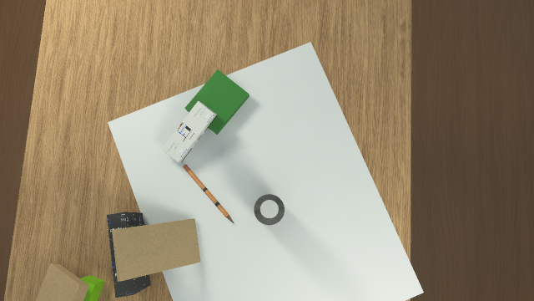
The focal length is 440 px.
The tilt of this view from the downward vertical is 9 degrees.
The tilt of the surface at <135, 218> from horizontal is 90 degrees.
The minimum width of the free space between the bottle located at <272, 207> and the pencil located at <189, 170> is 1.8 inches.
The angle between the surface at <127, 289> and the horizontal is 0 degrees.
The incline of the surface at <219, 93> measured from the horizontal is 0 degrees.
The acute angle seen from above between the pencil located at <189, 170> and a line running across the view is 49 degrees.
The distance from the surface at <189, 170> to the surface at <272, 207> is 8.3 inches.
